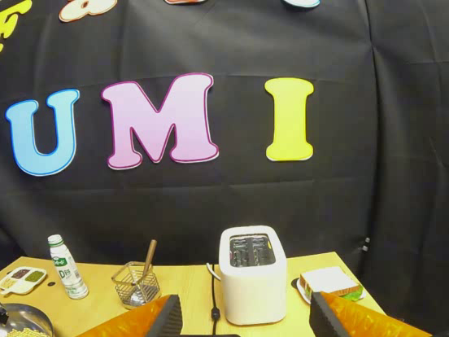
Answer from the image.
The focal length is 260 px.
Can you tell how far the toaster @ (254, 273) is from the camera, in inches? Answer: ~15.9in
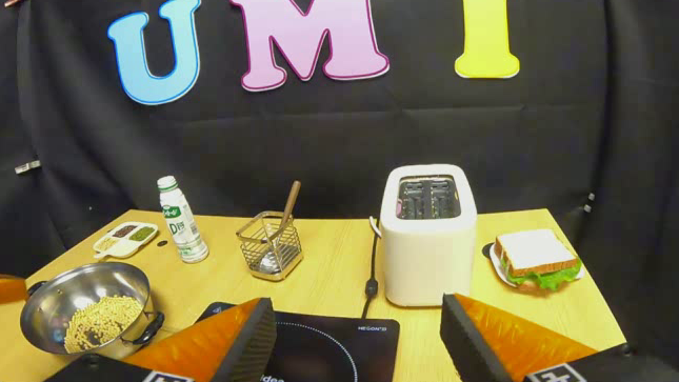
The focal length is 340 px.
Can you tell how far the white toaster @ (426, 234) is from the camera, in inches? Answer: ~14.5in
